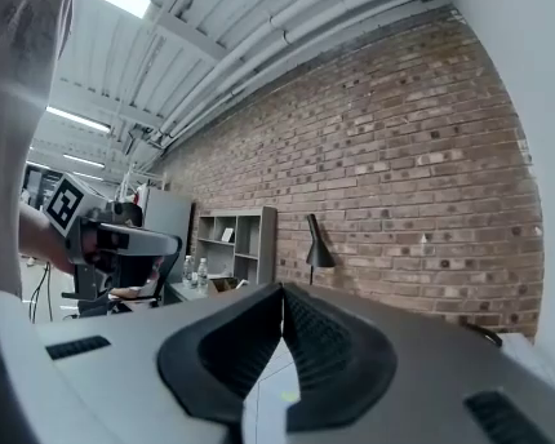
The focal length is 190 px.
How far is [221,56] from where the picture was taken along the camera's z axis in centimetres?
148.0

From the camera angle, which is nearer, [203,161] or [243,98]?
[243,98]

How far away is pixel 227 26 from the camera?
4.033ft

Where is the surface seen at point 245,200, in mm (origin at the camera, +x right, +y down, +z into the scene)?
(-266, -176, 1605)

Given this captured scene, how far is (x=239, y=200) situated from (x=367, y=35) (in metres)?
1.67

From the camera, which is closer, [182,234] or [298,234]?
[298,234]

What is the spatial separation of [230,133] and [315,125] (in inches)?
44.19

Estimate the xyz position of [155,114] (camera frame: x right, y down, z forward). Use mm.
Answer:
(-2252, -1881, 2829)

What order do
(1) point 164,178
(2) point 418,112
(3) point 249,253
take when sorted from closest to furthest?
(2) point 418,112 → (3) point 249,253 → (1) point 164,178

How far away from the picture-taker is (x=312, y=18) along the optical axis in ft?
2.78

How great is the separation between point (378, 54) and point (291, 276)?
154.7cm

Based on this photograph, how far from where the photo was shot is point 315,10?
910 millimetres

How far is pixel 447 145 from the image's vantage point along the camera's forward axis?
0.67 meters

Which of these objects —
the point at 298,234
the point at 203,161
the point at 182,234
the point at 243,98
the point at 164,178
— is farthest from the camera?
the point at 164,178

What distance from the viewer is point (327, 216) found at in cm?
108.3

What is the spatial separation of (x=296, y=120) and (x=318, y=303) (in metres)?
1.45

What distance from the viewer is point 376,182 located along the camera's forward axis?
35.44 inches

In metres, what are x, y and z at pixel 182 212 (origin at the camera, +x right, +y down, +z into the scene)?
(-1.086, -0.088, 2.099)

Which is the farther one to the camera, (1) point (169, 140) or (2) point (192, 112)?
(1) point (169, 140)

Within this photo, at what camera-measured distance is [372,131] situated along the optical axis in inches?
36.06

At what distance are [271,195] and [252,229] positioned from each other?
298 millimetres

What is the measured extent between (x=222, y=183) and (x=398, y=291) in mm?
1707

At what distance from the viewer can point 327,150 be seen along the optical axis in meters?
1.11
